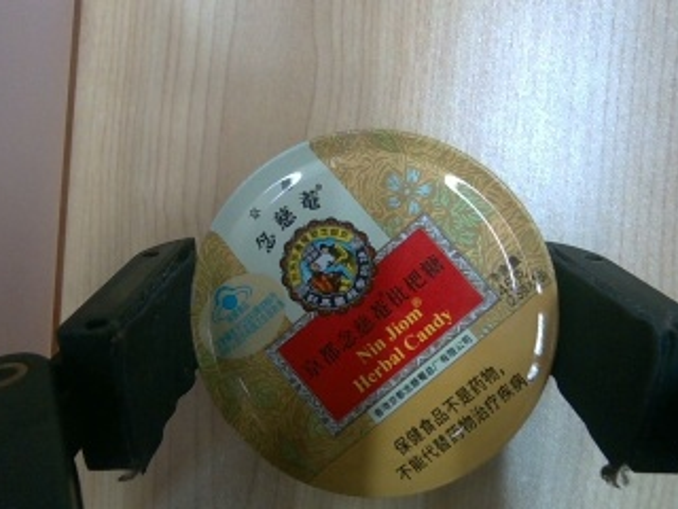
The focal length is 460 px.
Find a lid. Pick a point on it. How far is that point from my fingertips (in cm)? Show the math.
Where the fingertips would meet: pixel (361, 285), depth: about 11.4 cm
Lid: pixel (373, 317), depth: about 8.1 cm
Ahead = object depth - fingertip depth = 8.1 - 11.4 = -3.3 cm
Right of the fingertips: about 0.0 cm
Down from the fingertips: about 0.4 cm
Distance = sqrt(ahead^2 + right^2 + down^2) = sqrt((-3.3)^2 + 0.0^2 + 0.4^2) = 3.3 cm
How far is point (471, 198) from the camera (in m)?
0.079
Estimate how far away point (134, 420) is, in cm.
6.9
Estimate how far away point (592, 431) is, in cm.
7.8
